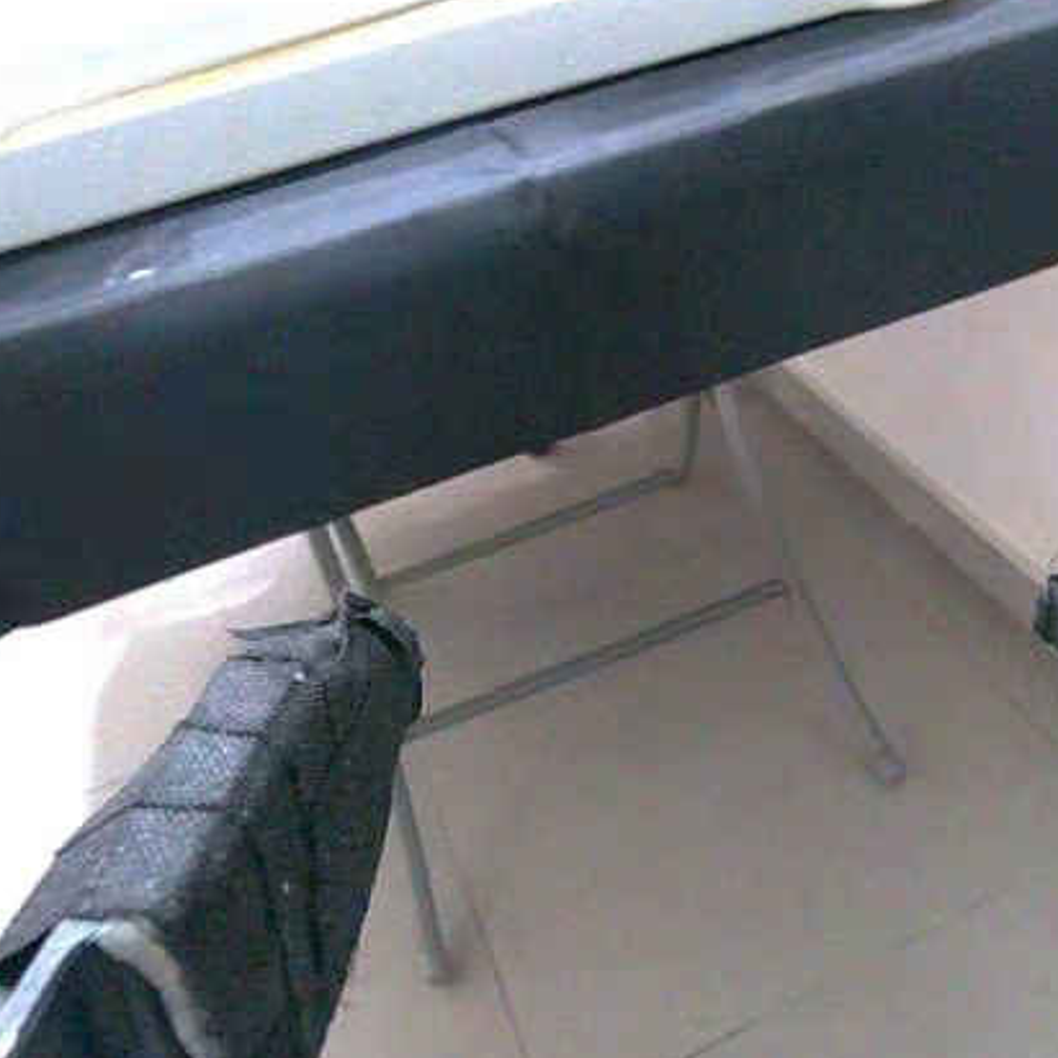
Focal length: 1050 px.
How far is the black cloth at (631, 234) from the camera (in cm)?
43.8
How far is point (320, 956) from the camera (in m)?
0.079
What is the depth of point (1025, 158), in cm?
43.2
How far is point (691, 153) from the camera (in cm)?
39.4
